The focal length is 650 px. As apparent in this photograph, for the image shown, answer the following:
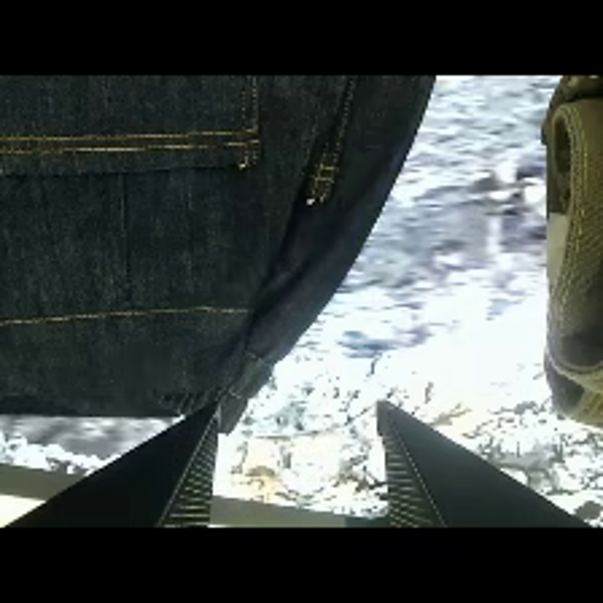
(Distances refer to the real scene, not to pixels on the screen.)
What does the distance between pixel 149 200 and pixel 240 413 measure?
4.56 inches

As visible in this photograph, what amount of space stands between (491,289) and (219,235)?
5.19 inches

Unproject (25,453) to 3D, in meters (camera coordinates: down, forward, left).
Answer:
(0.078, 0.355, 0.142)

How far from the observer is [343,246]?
0.989 feet

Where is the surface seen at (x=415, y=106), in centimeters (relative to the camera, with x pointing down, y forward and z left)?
(-9.3, 29.0, -6.0)

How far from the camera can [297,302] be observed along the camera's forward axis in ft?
1.01

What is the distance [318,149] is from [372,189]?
0.03 metres

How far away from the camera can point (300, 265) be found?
0.31m

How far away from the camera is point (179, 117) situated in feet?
0.94

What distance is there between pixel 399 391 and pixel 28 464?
0.675ft

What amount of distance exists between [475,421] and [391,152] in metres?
0.14

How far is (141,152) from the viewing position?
292 mm

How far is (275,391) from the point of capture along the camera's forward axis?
12.89 inches

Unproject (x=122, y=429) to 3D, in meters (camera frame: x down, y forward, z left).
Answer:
(0.063, 0.345, 0.086)

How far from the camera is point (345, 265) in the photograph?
305mm

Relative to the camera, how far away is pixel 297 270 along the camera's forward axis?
309 millimetres

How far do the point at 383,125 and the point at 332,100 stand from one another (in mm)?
26

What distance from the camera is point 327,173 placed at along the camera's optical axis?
0.30m
